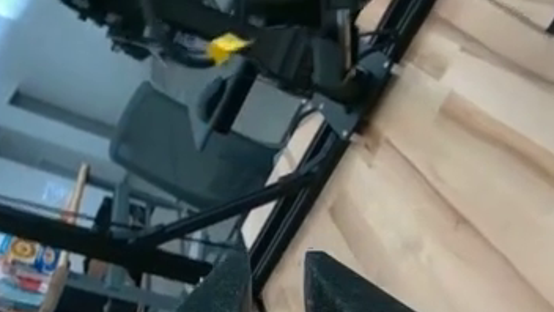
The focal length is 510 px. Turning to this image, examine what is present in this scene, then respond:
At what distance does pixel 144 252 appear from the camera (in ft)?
2.496

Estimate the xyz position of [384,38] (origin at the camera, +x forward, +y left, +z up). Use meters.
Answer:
(0.750, -0.151, 0.165)

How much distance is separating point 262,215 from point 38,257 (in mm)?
2024

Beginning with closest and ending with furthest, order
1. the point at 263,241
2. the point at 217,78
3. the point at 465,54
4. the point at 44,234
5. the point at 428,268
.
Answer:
the point at 428,268 → the point at 465,54 → the point at 44,234 → the point at 263,241 → the point at 217,78

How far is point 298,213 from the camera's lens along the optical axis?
79.9 cm

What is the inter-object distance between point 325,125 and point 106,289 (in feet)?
7.343

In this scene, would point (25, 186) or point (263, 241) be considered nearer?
point (263, 241)

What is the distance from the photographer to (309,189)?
786 millimetres

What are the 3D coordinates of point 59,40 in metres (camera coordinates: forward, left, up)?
(4.619, 2.015, 1.068)

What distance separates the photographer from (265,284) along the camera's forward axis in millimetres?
839

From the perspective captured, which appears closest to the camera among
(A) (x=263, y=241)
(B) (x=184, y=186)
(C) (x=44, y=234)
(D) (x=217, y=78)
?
(C) (x=44, y=234)

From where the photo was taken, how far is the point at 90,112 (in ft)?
16.024

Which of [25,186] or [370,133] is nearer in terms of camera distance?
[370,133]

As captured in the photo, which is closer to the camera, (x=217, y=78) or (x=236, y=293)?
(x=236, y=293)

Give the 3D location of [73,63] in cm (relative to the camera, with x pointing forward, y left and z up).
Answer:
(469.5, 191.4, 86.2)

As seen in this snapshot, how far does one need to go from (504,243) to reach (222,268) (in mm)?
440

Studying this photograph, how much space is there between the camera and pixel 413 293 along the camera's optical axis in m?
0.547

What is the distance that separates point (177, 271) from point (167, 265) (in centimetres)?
1.8

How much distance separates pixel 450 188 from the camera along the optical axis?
55.6 centimetres

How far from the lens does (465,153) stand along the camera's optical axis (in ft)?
1.824

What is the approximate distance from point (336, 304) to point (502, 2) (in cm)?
58.6

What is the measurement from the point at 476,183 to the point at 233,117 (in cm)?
78.1

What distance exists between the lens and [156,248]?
76.6 cm
